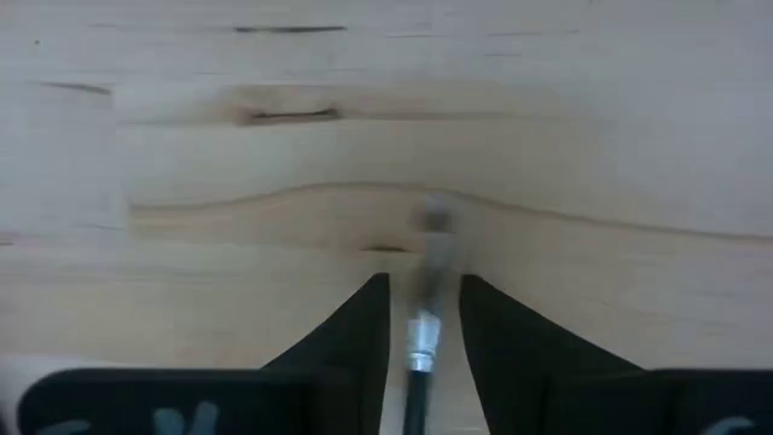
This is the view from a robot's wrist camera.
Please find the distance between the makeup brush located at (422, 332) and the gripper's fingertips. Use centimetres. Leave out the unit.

1.4

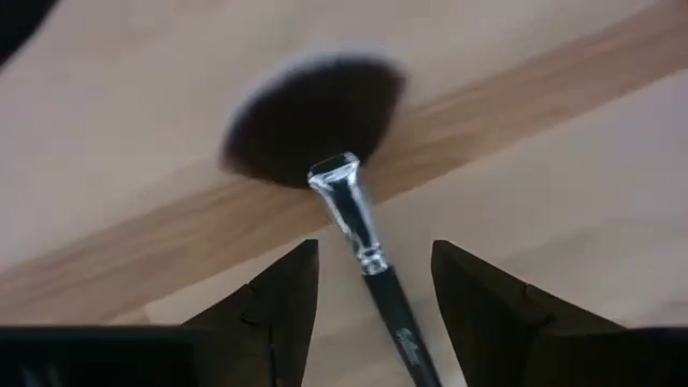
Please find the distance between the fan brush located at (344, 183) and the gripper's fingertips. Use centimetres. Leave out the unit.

3.1

